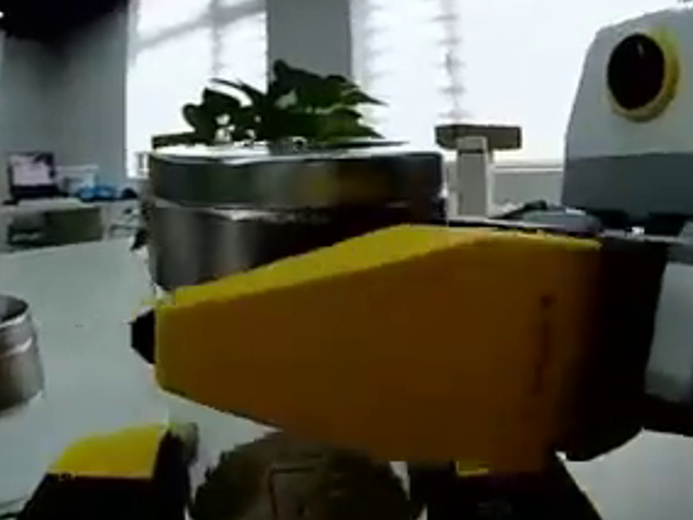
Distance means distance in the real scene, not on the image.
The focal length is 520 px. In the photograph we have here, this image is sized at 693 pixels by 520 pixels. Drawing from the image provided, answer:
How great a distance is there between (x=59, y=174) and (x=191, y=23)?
146.3 centimetres

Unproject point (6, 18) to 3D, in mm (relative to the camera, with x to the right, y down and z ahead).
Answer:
(-3463, -2387, 3950)

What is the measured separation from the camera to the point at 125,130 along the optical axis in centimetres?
393.0

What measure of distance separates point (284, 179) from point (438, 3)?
2.628m

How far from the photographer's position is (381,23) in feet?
8.274

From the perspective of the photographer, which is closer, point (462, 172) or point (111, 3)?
point (462, 172)

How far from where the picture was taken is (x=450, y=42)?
2.328 metres

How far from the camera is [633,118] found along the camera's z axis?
12.7 centimetres

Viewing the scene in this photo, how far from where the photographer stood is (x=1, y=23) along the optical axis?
3.928 metres

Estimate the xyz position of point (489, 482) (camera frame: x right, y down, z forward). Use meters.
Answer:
(0.027, 0.043, 0.089)

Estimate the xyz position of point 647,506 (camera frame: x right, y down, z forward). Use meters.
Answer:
(0.147, 0.123, 0.197)

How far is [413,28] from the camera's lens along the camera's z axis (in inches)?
95.39

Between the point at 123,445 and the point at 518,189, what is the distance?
7.552ft

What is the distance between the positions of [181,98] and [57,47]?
7.704ft

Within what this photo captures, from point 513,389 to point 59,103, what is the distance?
5.620 meters

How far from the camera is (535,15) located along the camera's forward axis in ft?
6.774

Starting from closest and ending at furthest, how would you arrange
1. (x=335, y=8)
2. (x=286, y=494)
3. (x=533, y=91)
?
(x=286, y=494) → (x=533, y=91) → (x=335, y=8)

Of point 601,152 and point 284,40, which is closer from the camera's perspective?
point 601,152

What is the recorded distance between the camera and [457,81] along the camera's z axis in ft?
7.691

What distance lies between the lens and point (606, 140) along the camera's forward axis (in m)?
0.138

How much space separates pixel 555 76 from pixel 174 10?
2876 millimetres

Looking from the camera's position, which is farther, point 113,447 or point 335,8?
point 335,8

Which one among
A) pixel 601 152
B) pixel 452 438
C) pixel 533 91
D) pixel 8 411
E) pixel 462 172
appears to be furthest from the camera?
pixel 533 91
